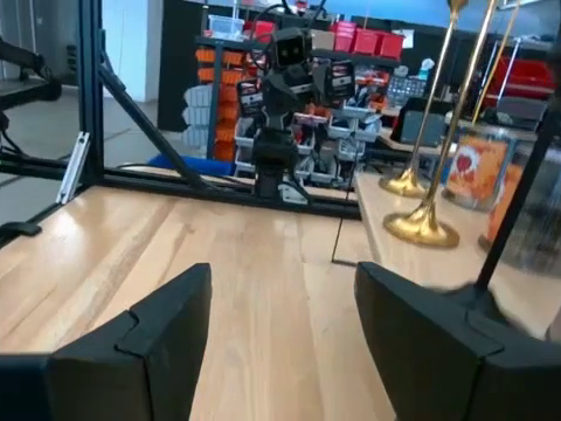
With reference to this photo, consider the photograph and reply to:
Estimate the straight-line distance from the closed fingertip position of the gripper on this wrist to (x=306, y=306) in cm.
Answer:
38.6

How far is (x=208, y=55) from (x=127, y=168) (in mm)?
2242

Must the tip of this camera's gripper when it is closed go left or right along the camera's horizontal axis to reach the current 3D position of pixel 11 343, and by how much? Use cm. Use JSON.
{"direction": "left", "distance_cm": 26.0}

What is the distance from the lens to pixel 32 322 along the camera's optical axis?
0.37 meters

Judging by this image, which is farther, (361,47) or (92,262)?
(361,47)

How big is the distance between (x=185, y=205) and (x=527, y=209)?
0.56m

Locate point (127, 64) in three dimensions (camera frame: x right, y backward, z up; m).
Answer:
(-2.056, -4.934, 1.960)

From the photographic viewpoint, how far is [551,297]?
28.2cm

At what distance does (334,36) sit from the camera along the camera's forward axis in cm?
222.3

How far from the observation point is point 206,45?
9.182ft

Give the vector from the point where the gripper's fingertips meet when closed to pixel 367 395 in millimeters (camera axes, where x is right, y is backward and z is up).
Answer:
(80, -252, -154)

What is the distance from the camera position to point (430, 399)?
0.07 m

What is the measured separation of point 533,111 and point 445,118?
166.4 cm

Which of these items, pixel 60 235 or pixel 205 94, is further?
pixel 205 94

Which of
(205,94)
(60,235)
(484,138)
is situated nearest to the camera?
(484,138)

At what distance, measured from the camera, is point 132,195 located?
73.8 cm

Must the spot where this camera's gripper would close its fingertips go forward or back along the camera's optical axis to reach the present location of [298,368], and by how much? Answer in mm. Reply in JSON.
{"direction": "forward", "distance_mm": 268}

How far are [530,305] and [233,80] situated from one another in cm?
279.2

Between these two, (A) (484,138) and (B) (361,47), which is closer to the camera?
(A) (484,138)

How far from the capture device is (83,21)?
2.113 ft

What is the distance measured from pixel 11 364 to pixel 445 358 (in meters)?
0.07

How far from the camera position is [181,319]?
2.94 inches

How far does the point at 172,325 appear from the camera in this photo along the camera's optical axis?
69 millimetres

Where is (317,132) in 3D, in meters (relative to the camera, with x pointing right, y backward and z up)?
(0.228, -2.454, 0.495)

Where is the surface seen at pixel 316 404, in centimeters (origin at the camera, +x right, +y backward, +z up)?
(3.1, -34.2, -17.4)

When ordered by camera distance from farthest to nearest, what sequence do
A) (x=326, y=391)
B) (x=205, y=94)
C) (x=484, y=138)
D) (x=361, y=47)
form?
(x=205, y=94) > (x=361, y=47) > (x=484, y=138) > (x=326, y=391)

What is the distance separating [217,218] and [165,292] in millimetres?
619
